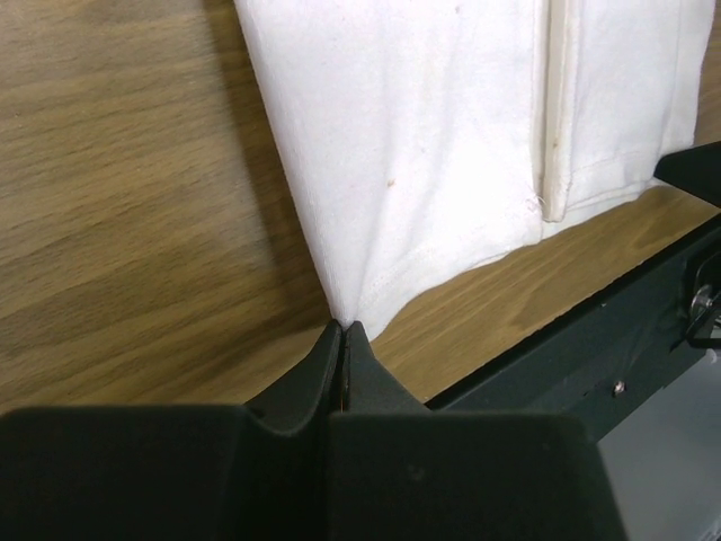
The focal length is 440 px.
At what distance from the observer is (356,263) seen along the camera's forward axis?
153 millimetres

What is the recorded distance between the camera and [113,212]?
0.122 meters

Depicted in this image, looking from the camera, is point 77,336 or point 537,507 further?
point 77,336

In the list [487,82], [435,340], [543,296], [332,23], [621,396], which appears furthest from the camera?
[621,396]

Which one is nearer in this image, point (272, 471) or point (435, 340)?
point (272, 471)

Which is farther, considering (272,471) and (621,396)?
(621,396)

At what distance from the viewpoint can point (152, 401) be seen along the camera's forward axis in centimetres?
14.5

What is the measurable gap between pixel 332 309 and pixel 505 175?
0.306 ft

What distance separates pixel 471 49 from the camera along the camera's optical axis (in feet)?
0.513

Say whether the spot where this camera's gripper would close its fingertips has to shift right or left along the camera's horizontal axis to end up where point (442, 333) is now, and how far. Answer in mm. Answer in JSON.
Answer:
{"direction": "right", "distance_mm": 43}

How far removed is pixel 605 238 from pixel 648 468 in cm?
27.5

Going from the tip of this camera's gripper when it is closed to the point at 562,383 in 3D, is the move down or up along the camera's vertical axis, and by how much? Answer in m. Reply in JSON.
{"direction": "down", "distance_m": 0.050}

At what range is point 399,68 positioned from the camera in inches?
5.57

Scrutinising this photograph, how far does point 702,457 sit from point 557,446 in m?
0.579

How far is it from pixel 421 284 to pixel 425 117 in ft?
0.210

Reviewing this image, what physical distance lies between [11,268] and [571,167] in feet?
0.683

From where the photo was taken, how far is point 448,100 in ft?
0.519

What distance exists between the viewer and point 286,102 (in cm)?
12.5

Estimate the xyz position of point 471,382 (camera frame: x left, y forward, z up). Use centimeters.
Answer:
(-5.7, 23.3, -5.6)

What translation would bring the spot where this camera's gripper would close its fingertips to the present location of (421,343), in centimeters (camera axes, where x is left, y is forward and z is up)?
(-3.3, 5.4, -1.2)

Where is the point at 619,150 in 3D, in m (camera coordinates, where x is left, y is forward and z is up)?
(-0.128, 0.218, 0.063)

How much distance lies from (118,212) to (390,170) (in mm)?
85

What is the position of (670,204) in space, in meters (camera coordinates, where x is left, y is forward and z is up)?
(-0.199, 0.282, 0.046)

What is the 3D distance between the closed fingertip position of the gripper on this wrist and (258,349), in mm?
34

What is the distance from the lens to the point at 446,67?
6.01 inches

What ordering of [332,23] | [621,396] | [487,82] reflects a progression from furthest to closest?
[621,396] → [487,82] → [332,23]

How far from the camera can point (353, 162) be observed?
142 mm
